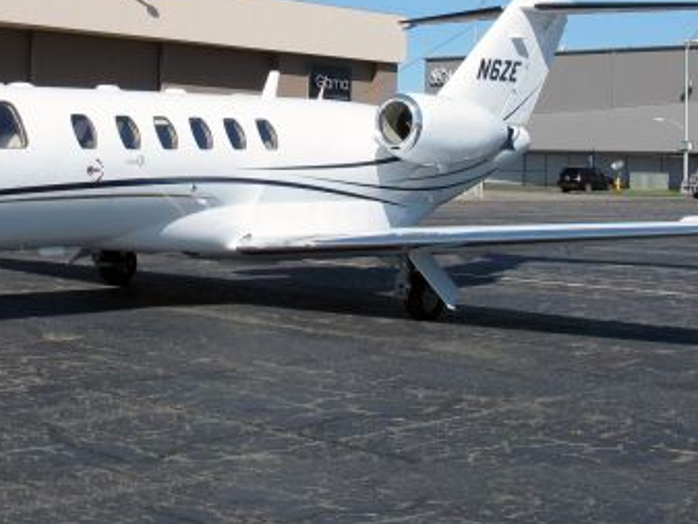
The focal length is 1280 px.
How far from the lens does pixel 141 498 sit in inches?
244

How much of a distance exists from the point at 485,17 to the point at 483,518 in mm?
12523

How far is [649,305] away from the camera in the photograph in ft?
50.6

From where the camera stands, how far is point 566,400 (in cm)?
915

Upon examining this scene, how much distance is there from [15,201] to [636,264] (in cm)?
1259

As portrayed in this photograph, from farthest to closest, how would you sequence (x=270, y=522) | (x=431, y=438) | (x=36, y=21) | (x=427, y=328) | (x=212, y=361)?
(x=36, y=21) > (x=427, y=328) > (x=212, y=361) > (x=431, y=438) > (x=270, y=522)

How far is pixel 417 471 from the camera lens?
693 centimetres

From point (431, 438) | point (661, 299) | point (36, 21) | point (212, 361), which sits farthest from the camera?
point (36, 21)

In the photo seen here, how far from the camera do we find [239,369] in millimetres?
9955

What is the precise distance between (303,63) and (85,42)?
10.7 metres

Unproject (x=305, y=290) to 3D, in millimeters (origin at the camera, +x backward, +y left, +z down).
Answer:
(-15944, 541, 356)

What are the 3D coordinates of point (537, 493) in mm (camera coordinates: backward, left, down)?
(-6570, -935, 1152)

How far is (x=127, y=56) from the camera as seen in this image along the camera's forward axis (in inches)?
1948

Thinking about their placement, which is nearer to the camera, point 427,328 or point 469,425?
point 469,425

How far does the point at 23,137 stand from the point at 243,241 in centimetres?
283

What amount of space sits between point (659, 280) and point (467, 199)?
1326 inches

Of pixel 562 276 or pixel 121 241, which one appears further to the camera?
pixel 562 276

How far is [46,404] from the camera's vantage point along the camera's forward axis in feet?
27.3

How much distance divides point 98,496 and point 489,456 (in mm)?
2281

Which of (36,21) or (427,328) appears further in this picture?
(36,21)

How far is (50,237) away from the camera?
12.5 meters

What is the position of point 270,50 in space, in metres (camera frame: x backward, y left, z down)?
(-53.28, 3.29, -8.85)

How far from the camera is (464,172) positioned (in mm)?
16333
